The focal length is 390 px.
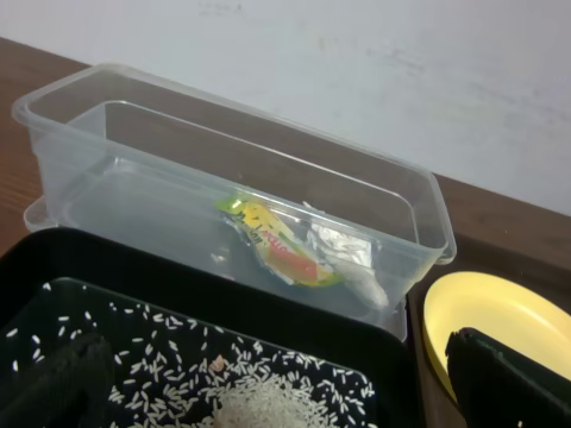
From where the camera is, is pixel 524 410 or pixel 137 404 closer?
pixel 524 410

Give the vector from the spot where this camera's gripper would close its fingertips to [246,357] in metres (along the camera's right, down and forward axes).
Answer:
(-0.024, 0.066, 0.173)

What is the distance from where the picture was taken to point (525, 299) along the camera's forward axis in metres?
0.384

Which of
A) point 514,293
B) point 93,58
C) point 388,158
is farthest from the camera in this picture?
point 93,58

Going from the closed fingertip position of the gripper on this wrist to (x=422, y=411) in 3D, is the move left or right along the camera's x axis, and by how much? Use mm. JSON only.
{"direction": "right", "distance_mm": 83}

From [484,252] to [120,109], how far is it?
0.431 m

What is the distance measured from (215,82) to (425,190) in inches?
15.06

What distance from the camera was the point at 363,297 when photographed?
0.299 metres

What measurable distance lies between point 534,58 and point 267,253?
1.559ft

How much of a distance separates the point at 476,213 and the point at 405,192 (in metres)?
0.245

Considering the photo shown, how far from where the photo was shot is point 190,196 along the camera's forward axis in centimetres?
26.8

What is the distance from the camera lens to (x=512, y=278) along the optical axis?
433 millimetres

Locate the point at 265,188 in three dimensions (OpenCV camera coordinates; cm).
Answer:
(-2.0, -2.6, 39.8)

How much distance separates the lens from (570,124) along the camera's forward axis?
1.809 ft

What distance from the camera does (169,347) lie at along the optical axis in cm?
25.7

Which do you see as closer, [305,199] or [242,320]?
[242,320]

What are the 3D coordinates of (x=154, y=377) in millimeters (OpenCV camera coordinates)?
(-82, 102, 239)

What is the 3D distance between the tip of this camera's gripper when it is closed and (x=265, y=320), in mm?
187

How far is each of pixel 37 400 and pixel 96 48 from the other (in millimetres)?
636

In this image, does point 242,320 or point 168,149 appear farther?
point 168,149

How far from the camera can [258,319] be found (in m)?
0.277

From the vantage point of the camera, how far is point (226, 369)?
256 mm

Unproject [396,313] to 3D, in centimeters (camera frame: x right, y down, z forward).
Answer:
(9.4, 8.4, 33.0)

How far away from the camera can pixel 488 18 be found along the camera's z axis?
0.496 m

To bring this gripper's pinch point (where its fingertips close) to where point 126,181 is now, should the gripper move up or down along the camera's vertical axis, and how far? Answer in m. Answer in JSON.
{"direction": "up", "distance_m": 0.057}

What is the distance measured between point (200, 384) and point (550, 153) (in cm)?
59.3

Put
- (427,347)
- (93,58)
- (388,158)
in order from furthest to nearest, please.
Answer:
1. (93,58)
2. (388,158)
3. (427,347)
